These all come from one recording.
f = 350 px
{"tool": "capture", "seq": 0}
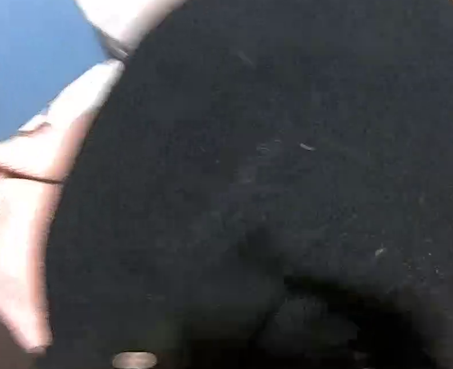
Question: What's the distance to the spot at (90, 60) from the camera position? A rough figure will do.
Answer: 30 in

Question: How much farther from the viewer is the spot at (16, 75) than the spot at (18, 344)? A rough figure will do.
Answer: 17 in

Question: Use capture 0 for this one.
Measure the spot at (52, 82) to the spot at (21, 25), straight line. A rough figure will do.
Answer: 6 in

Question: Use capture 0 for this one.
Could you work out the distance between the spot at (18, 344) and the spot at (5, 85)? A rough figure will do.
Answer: 26 in

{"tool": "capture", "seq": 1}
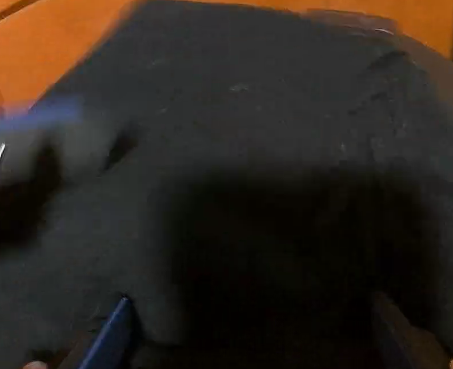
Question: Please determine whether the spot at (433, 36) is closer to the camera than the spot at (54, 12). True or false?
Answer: False

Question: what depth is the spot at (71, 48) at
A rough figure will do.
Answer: 23 in

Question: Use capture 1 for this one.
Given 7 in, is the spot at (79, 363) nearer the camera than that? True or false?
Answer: True

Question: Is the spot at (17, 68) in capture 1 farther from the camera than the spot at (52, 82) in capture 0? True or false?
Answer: False

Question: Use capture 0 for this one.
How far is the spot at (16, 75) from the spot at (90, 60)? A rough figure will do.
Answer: 7 in

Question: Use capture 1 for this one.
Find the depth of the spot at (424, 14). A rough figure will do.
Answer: 26 in

